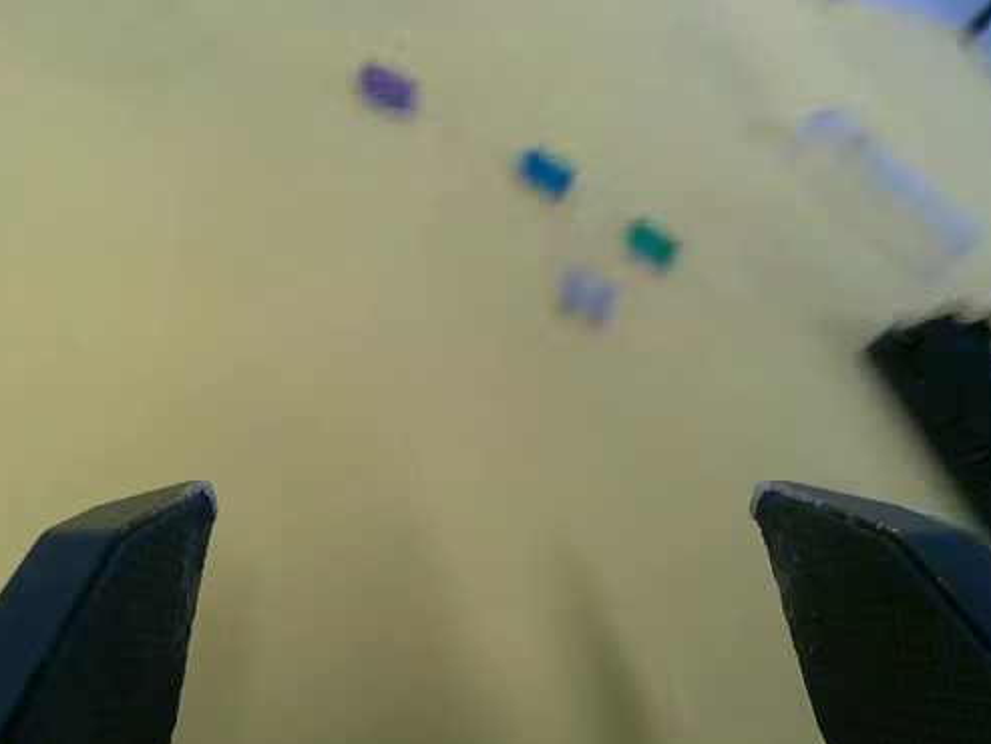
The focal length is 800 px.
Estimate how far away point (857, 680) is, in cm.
7.9
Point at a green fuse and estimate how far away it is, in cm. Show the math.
Location: (654, 242)
Opposite edges: (630, 231), (676, 260)
Size in pixels = sqrt((676 - 630)^2 + (260 - 231)^2) = 54 px
Real size: about 1.9 cm
Distance = focal length * real size / size in pixels = 800 * 1.9 / 54 = 28.1 cm
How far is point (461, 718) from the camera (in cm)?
15.0
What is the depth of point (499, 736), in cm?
15.2
